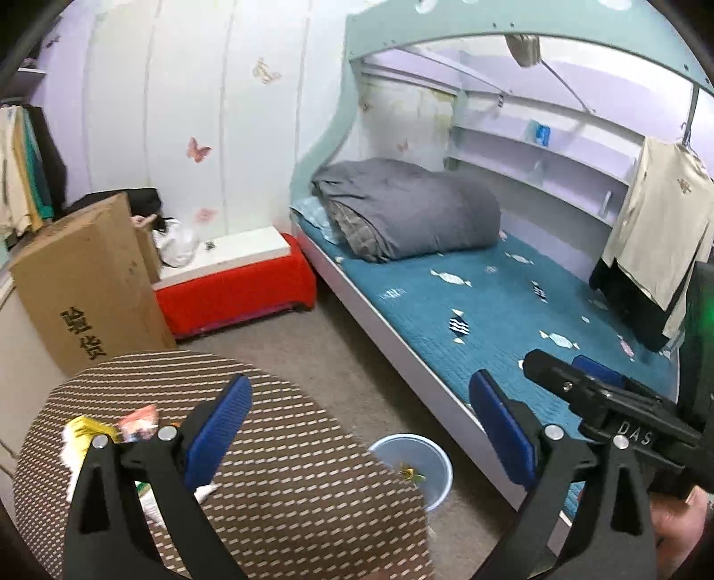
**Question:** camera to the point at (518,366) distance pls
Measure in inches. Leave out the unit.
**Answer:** 27.7

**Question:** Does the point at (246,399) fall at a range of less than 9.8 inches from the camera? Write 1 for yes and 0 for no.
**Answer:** 1

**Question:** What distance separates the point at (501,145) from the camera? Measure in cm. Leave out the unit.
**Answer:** 139.4

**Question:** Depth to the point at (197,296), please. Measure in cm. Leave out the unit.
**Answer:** 110.0

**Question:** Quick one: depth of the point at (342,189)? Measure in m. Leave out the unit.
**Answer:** 1.222

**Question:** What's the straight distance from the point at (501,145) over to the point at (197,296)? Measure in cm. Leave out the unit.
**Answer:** 193.9

